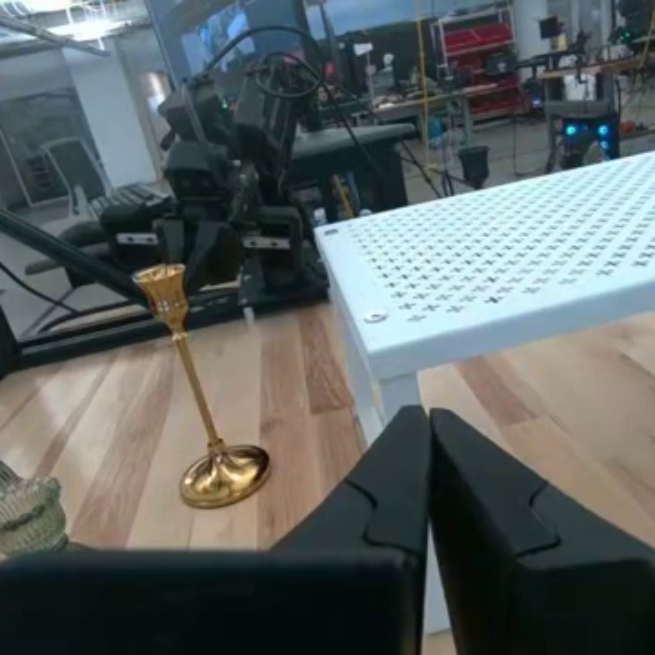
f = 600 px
Looking from the gold holder seen at (x=228, y=473) in the image, is the white perforated stand seen at (x=490, y=270) up or down?
Up
Hey, the gripper's getting a bit close to the gold holder seen at (x=228, y=473) — which way should it scoot sideways to line up?
Left
Does moving the white perforated stand seen at (x=490, y=270) to where the gold holder seen at (x=228, y=473) is mean moving it farther from the camera or closer to the camera?
Farther
If the white perforated stand seen at (x=490, y=270) stays put, which way does the gold holder seen at (x=228, y=473) go to reach it, right or left?
Right
